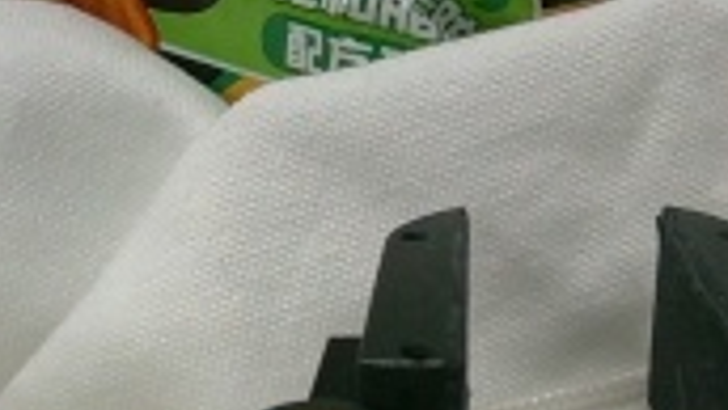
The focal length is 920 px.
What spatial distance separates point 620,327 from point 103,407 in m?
0.06

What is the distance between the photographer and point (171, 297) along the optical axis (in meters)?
0.11

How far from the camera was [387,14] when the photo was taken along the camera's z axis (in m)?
0.14

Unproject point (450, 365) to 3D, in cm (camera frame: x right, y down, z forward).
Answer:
(0.7, 1.3, 7.4)

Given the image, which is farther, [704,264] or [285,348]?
[285,348]

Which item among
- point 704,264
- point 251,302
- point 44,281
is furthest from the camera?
point 44,281

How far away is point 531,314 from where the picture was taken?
0.12m

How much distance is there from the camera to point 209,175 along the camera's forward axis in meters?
0.11

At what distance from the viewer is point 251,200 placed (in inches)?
4.31

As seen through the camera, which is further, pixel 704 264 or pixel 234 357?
pixel 234 357

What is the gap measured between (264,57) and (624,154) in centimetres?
6.1

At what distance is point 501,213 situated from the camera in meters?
0.11

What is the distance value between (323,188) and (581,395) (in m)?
0.04

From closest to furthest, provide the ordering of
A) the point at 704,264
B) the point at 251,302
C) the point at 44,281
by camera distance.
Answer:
the point at 704,264, the point at 251,302, the point at 44,281

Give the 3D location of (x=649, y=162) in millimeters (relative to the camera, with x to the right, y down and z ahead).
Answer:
(36, -5, 113)

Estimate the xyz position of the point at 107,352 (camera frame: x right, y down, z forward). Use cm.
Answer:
(-2.9, 1.7, 11.2)

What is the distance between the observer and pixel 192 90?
130 mm

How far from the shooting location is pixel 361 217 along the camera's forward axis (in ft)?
0.36

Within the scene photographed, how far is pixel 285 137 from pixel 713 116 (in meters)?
0.05

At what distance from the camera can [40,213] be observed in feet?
0.45

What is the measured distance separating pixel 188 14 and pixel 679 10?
0.08 metres

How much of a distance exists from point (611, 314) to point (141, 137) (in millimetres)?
66
